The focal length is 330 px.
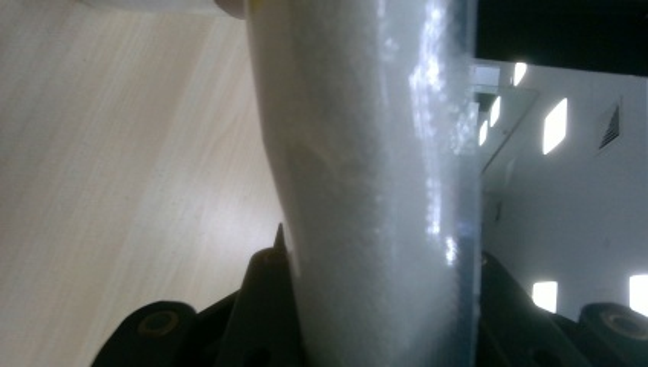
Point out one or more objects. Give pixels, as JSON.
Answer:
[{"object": "bag", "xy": [367, 167]}]

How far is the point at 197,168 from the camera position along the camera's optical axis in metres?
0.260

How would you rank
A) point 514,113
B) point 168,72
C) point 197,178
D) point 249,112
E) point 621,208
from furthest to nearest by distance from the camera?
point 514,113, point 621,208, point 249,112, point 197,178, point 168,72

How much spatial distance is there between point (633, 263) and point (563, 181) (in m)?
0.518

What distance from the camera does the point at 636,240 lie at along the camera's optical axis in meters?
1.593

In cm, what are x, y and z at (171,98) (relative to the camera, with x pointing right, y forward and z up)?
(-10.1, 22.1, 5.7)

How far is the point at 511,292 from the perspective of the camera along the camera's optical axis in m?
0.067

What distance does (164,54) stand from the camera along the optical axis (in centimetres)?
20.8

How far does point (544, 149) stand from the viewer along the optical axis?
200.3 cm

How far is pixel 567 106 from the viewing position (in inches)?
76.16

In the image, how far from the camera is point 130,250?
0.683ft

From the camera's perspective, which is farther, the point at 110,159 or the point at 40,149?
the point at 110,159

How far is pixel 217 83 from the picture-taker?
0.874 ft

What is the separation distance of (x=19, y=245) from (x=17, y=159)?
0.038 metres

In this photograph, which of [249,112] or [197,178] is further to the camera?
[249,112]

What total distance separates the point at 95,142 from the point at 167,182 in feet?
0.205

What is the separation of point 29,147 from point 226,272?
223mm

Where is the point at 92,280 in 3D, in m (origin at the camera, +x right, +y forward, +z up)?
(-0.129, 0.185, -0.054)
